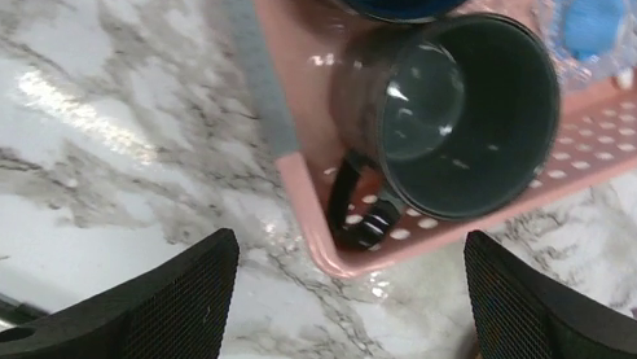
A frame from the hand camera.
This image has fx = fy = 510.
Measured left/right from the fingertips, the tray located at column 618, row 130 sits 149 mm right.
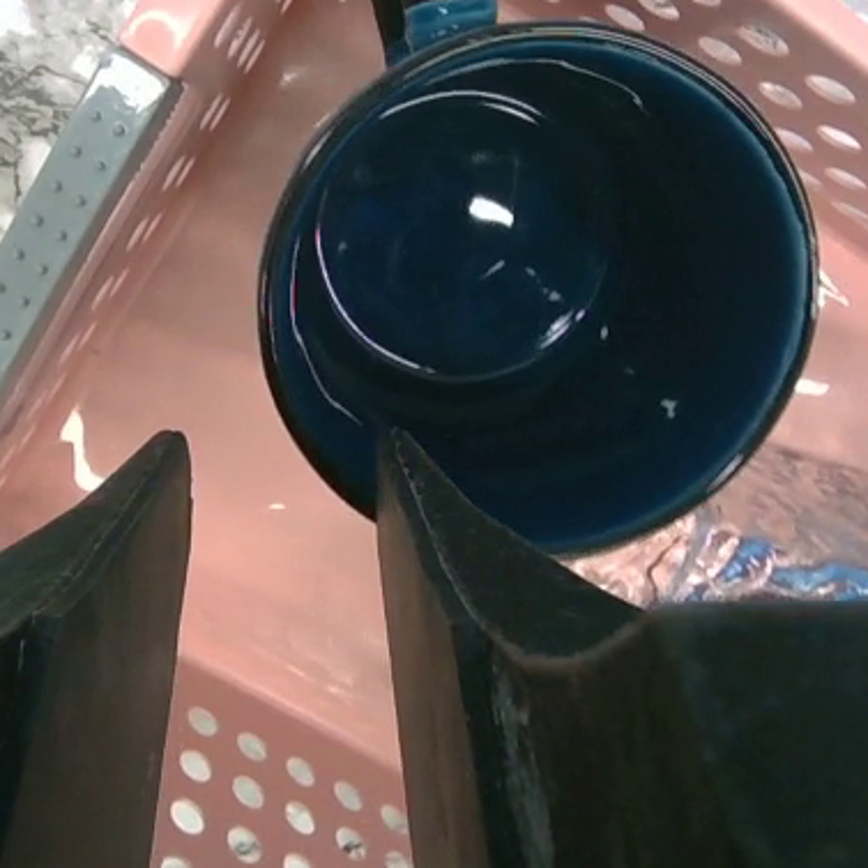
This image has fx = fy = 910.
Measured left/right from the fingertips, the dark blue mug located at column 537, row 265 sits 54 mm right.
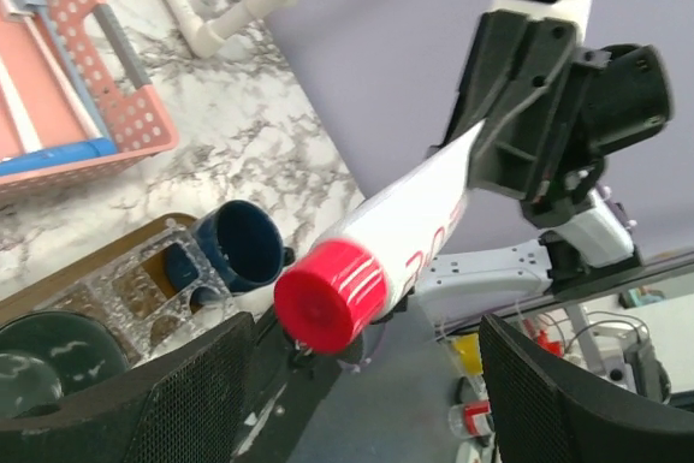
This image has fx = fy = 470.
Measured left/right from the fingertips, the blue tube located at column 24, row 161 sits 284 mm left.
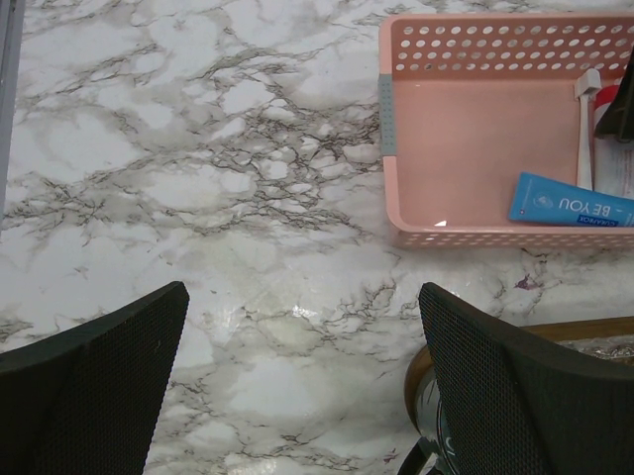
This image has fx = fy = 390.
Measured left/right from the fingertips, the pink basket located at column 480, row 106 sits 181 mm right.
